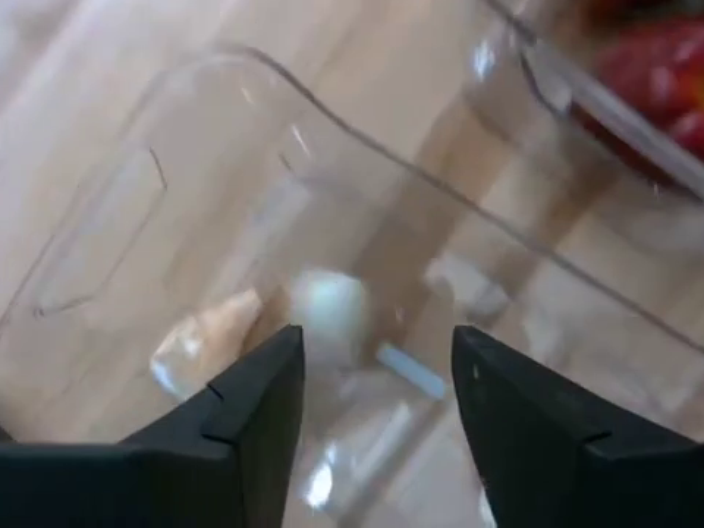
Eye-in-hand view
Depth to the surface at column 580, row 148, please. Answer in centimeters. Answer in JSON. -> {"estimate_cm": 24.2}
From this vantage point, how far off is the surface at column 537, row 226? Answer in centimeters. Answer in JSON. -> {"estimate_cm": 24.2}
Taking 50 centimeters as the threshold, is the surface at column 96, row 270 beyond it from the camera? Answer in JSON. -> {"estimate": false}
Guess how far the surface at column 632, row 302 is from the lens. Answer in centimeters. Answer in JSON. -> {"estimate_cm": 23.3}
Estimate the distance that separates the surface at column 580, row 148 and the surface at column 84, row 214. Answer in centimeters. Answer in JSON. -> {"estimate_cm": 27.6}
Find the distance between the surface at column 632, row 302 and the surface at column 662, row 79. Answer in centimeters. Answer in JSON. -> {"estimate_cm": 11.4}
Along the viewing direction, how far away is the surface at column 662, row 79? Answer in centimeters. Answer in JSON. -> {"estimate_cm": 16.0}
